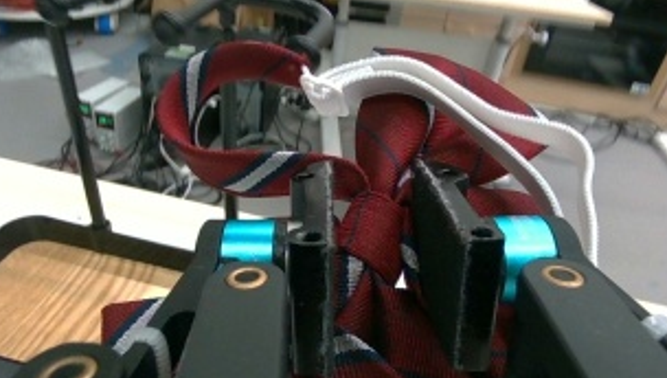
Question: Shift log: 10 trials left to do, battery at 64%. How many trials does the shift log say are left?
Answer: 10 trials

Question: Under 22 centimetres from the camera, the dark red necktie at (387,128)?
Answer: yes

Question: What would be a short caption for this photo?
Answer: Gripper around a red striped tie

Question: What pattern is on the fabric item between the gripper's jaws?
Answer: It has diagonal navy and silvery-white stripes on a dark red background.

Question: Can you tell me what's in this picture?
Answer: A black gripper with bright blue parts is positioned around a knotted red striped tie with a white strap, with tables, cables and equipment in the background.

